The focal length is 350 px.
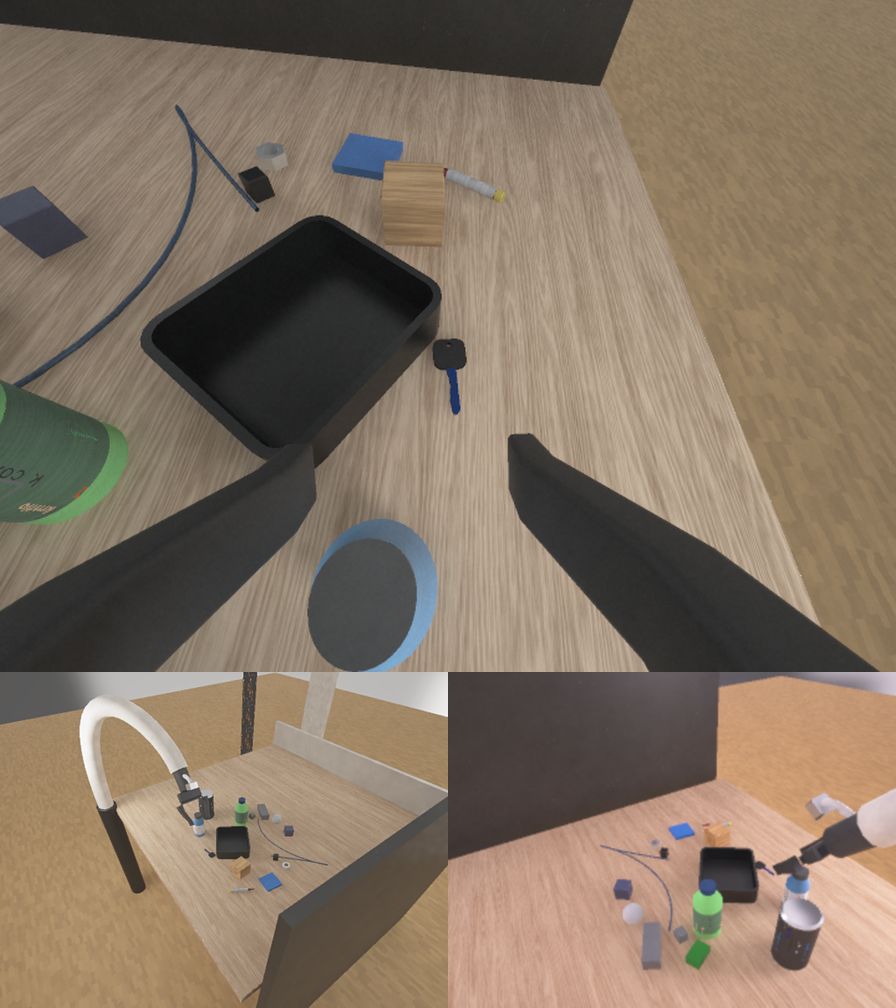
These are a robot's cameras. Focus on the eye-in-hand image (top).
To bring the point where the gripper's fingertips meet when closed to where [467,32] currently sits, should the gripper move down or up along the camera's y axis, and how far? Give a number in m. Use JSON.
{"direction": "up", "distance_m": 0.483}

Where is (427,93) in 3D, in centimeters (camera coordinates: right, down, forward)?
(-2.7, -31.9, 46.0)

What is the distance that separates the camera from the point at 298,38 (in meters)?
0.52

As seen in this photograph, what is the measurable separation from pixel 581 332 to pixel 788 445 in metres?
1.04

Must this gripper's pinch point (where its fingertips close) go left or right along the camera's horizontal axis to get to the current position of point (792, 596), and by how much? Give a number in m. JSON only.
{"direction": "right", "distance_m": 0.204}

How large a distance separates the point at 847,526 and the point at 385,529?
1225mm

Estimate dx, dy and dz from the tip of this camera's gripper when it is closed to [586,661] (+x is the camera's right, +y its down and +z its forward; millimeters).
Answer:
(81, 114, 48)

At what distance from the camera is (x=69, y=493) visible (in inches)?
6.94

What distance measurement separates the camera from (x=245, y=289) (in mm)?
251

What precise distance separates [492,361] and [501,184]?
21.1cm

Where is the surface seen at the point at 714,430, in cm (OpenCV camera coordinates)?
(18.3, 6.5, 24.3)

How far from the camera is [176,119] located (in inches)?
15.26

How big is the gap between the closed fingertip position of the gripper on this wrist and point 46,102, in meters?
0.59

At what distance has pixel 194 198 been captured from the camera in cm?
32.5

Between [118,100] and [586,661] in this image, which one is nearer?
[586,661]

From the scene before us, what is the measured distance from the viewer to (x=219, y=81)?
0.44 m

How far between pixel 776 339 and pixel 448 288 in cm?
128.9

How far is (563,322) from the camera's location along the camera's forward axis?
28.1 cm

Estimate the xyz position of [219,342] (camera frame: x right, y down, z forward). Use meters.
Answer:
(-0.160, 0.005, 0.247)

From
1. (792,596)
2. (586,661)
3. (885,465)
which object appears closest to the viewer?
(586,661)

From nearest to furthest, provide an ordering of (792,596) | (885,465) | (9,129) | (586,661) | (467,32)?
(586,661), (792,596), (9,129), (467,32), (885,465)

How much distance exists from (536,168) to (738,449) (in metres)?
0.32

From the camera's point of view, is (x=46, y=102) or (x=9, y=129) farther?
(x=46, y=102)

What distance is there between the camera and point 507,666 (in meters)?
0.17

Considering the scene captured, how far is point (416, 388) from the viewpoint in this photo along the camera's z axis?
0.796 feet

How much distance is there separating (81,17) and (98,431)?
0.69 metres
